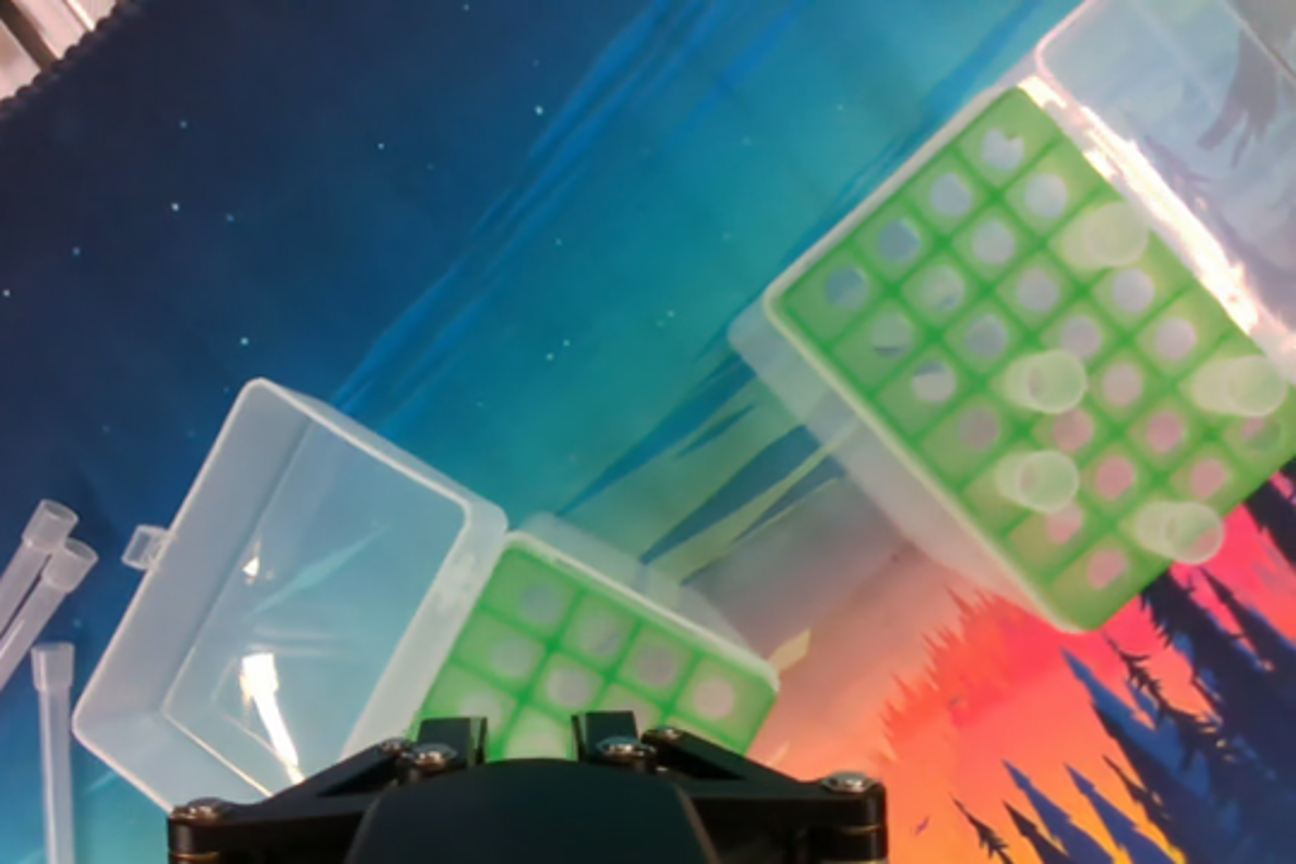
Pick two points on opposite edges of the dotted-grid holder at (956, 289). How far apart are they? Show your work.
Actual size ≈ 10.8 cm
Opposite edges: (890, 195), (1168, 500)
Size in the image = sqrt((1168 - 890)^2 + (500 - 195)^2) = 413 px
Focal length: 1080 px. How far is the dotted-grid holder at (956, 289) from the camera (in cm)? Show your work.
Depth = focal length * actual size / size in the image = 1080 * 10.8 / 413 = 28.2 cm
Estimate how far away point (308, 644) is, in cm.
43.0
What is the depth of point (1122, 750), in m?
0.42
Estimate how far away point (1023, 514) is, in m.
0.29
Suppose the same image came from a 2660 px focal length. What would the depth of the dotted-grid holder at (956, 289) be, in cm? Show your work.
Depth = focal length * actual size / size in the image = 2660 * 10.8 / 413 = 69.6 cm
